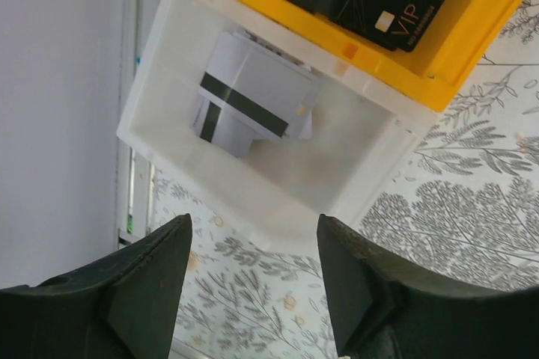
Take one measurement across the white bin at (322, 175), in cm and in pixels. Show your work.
Physical span ≈ 11.6 cm
Edge pixels: (214, 209), (309, 42)
Span in pixels = sqrt((309 - 214)^2 + (209 - 42)^2) = 192 px
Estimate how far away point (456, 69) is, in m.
0.176
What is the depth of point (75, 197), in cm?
38.0
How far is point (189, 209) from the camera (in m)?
0.323
